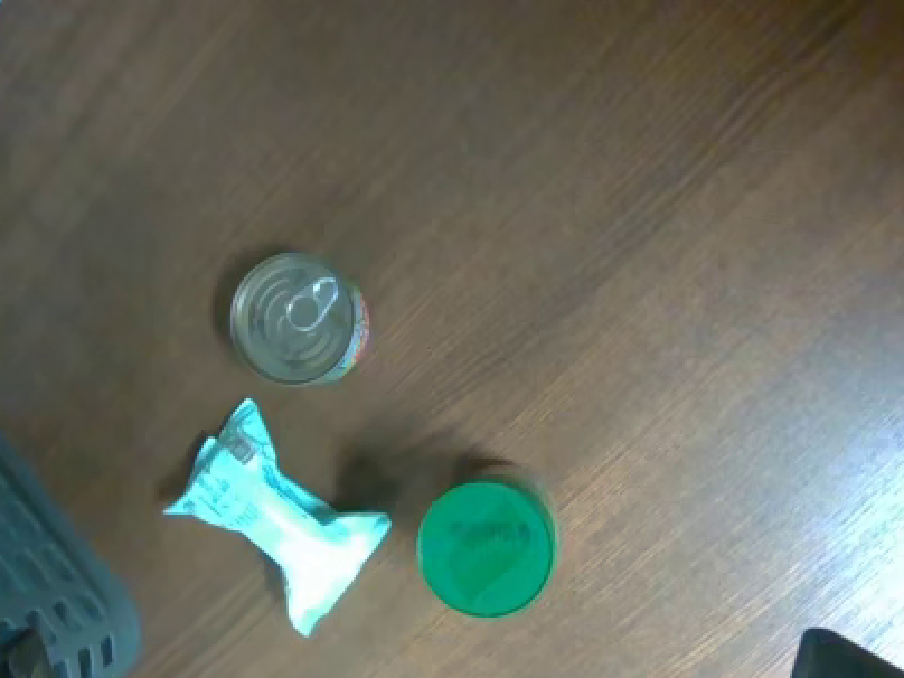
A grasp on the green-lidded jar at (488, 524) requires a jaw opening of about 2.6 inches.
From where the picture was taken, the green-lidded jar at (488, 524) is about 13.6 inches away.
